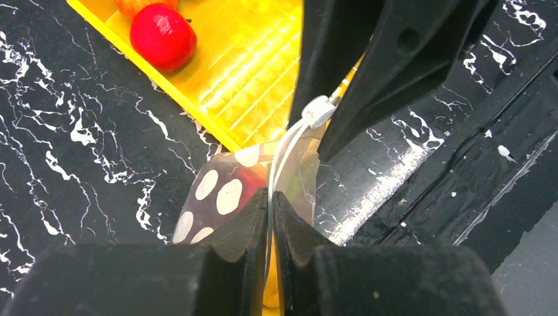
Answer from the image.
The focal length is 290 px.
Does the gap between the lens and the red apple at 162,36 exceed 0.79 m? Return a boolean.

False

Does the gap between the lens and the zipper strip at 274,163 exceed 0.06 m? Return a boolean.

True

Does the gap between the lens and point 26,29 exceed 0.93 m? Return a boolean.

False

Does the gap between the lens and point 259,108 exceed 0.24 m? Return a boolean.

True

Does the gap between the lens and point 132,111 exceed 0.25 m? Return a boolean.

True

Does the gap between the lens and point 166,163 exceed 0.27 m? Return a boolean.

True

